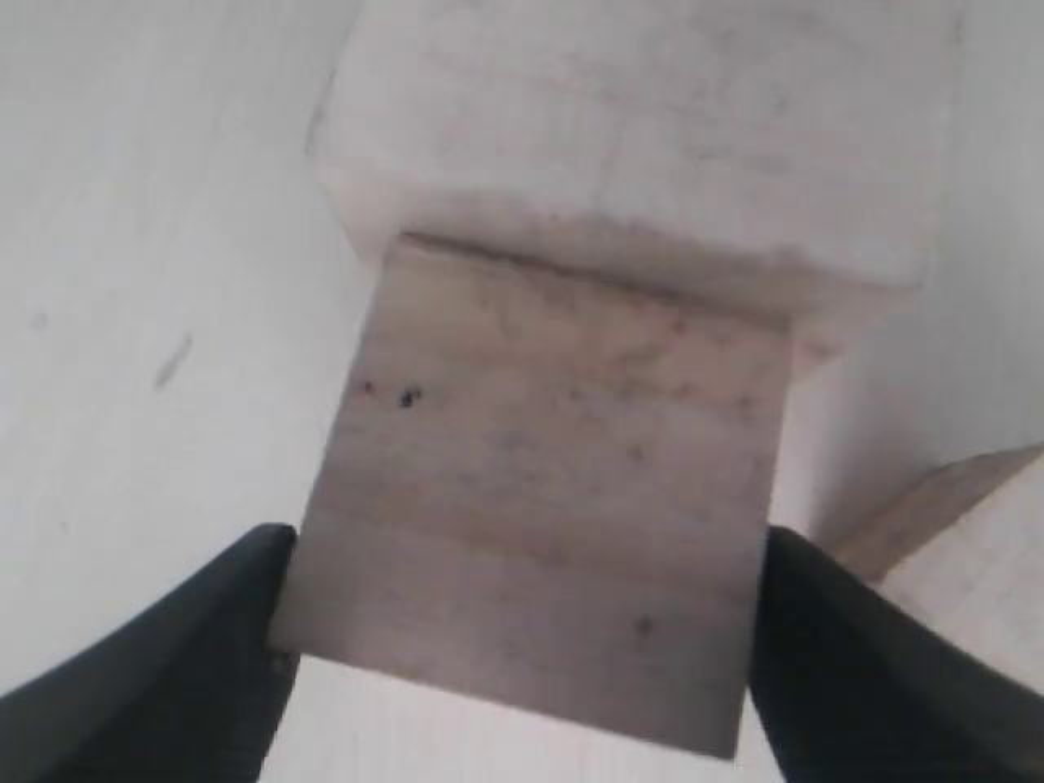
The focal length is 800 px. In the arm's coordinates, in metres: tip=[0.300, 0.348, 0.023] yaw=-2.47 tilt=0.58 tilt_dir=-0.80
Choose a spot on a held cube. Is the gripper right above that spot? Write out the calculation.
Held cube: pixel (555, 473)
Going straight down, the gripper lands at: (516, 571)
Offset right in the image ≈ 0.006 m
Offset up in the image ≈ 0.013 m
Image right, in the arm's axes = (cos(yaw), sin(yaw)) = (cos(-2.47), sin(-2.47)) = (-0.783, -0.622)
Image up, in the arm's axes = (-sin(yaw), cos(yaw)) = (0.622, -0.783)
Move = offset right × image right + offset up × image up = 0.006 × (-0.783, -0.622) + 0.013 × (0.622, -0.783) = (0.003, -0.014) m
Target = tip + move = (0.300, 0.348) + (0.003, -0.014) = (0.303, 0.334) m
Distance to move = √(0.003² + (-0.014)²) = 0.014 m
Lined up (within 0.02 m)? 0.014 < 0.02, so yes
